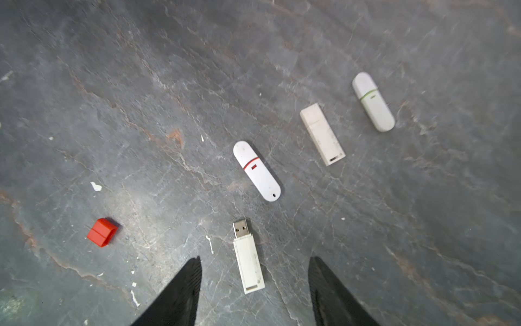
**Question:** If the gripper moved a little to the left in this view, would it get closer to the white cap at pixel [364, 85]?
Options: no | yes
**Answer:** no

**Question:** Would shifting the red cap at pixel [102, 232] a little to the right in the picture bring it closer to the white cap at pixel [364, 85] there?
Options: yes | no
**Answer:** yes

**Question:** Camera's view: is rightward or leftward the way to push the white usb drive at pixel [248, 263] so it ends up touching the red cap at pixel [102, 232]?
Options: rightward | leftward
**Answer:** leftward

